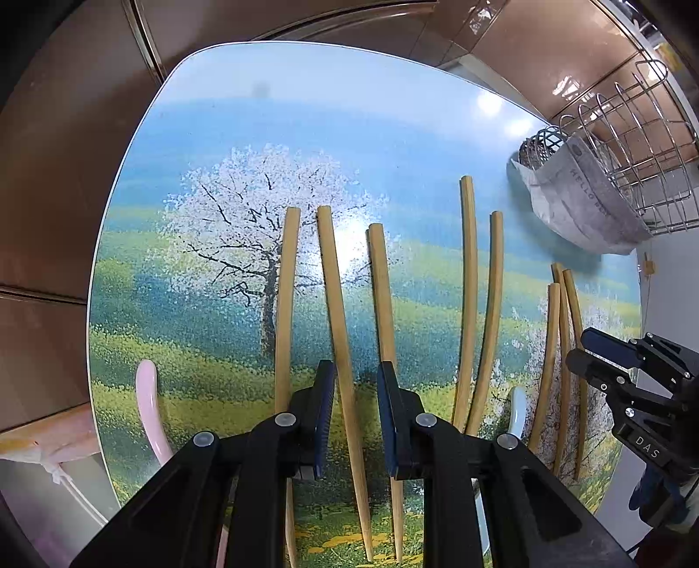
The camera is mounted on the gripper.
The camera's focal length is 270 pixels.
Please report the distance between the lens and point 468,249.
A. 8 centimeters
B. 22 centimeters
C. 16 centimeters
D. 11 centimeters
C
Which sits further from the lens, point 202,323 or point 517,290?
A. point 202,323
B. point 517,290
B
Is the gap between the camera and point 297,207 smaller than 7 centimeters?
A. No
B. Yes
A
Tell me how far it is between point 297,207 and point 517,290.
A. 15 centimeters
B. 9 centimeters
A
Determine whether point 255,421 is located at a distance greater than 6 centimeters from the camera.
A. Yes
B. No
A
